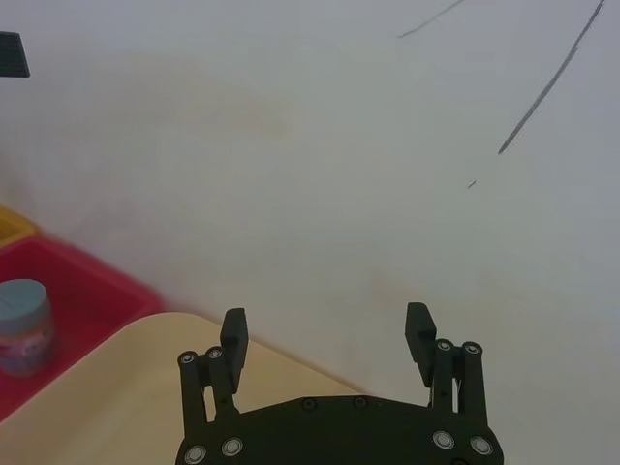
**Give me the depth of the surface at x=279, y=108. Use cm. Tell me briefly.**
Measured from the camera, the surface at x=279, y=108 is 25.7 cm away.

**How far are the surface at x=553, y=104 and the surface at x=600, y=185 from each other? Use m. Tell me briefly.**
From the surface at x=553, y=104 to the surface at x=600, y=185 it is 0.051 m.

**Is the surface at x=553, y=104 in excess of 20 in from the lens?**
no

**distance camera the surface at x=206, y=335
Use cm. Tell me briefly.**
Seen from the camera, the surface at x=206, y=335 lies at a depth of 35.3 cm.

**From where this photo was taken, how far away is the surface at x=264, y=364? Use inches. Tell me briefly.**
In camera coordinates, the surface at x=264, y=364 has a depth of 13.4 in.

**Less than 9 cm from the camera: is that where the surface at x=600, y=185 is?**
no

